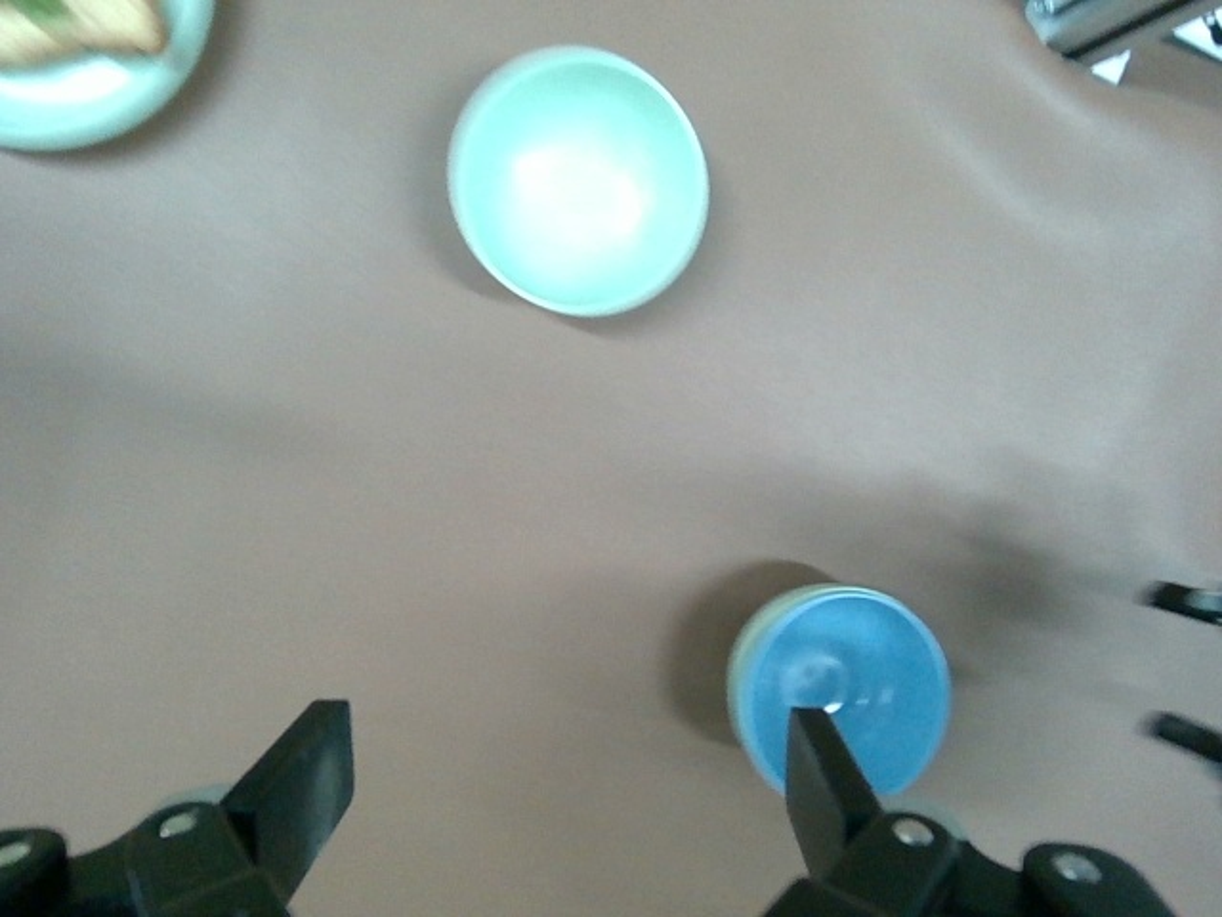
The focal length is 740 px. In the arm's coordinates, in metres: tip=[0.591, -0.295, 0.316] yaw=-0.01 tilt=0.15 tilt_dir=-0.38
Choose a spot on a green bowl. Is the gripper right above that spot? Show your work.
Green bowl: at (736, 675)
Going straight down, the gripper lands at: (530, 496)
Offset right in the image: about 0.123 m
Offset up in the image: about -0.114 m
Image right, in the arm's axes = (cos(yaw), sin(yaw)) = (cos(-0.01), sin(-0.01)) = (1.000, -0.010)
Image up, in the arm's axes = (-sin(yaw), cos(yaw)) = (0.010, 1.000)
Move = offset right * image right + offset up * image up = 0.123 * (1.000, -0.010) + (-0.114) * (0.010, 1.000) = (0.122, -0.115) m
Target = tip + move = (0.591, -0.295) + (0.122, -0.115) = (0.713, -0.410) m
Distance to move = sqrt(0.122^2 + (-0.115)^2) = 0.168 m
Lined up (within 0.02 m)? 0.168 >= 0.02, so no
